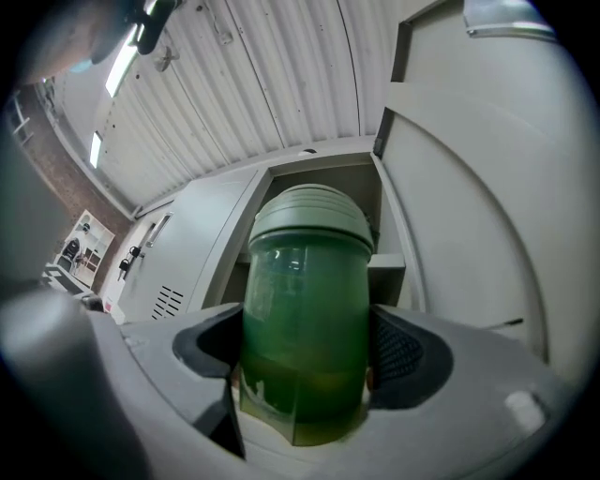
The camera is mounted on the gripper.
Prompt: Is point column 413, row 313 in front of point column 388, row 209, as seen from the camera?
Response: Yes

Prompt: Is point column 390, row 259 in front of point column 299, row 139, as seen from the camera?
Response: Yes

Prompt: Is point column 408, row 141 in front of point column 252, row 302, as seen from the camera?
Response: No

Prompt: How far back from the lens is point column 368, row 202, in meters? Reply in plain English.
Response: Looking through the camera, point column 368, row 202 is about 0.377m away.

Prompt: Point column 408, row 141 is how far from point column 368, row 202, in meters? Reply in plain English.
Response: The vector from point column 368, row 202 to point column 408, row 141 has a length of 0.238m.

Prompt: What's the as-the-crow-flies distance from point column 413, row 313 to point column 388, row 209, in meters? Reply in plain English.
Response: Point column 413, row 313 and point column 388, row 209 are 0.236m apart.

